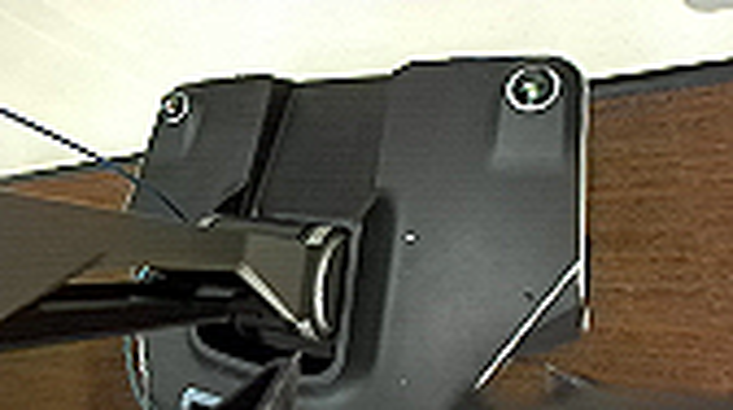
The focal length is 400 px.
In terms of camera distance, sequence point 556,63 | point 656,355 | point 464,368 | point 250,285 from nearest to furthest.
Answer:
1. point 250,285
2. point 464,368
3. point 556,63
4. point 656,355

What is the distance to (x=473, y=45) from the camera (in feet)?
2.545

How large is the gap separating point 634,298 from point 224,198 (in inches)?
24.53

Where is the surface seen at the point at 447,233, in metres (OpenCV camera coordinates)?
(0.090, 0.032, 0.434)

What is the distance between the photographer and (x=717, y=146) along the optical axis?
0.595 metres

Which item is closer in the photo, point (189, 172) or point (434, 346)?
point (434, 346)

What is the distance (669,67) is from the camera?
2.094 ft

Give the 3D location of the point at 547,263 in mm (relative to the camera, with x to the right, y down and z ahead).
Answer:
(184, 61, 397)

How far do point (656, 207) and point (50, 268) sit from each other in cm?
73.4

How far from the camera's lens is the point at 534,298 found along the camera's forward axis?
1.282 feet

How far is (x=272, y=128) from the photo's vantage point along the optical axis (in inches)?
23.17

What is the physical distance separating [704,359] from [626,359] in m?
0.097

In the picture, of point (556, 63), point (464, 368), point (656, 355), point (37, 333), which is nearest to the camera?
point (37, 333)

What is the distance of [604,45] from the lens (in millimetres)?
689

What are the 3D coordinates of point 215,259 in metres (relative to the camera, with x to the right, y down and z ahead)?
(-0.110, 0.041, 0.291)

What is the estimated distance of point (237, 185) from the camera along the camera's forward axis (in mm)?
551

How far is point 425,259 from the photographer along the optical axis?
432 mm

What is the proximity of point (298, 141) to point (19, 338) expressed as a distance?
430mm

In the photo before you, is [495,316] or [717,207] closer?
[495,316]

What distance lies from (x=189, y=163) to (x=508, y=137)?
0.457 meters

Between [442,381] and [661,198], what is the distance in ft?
1.558

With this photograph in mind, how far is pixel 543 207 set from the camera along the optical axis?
414 millimetres

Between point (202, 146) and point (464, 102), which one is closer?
point (464, 102)
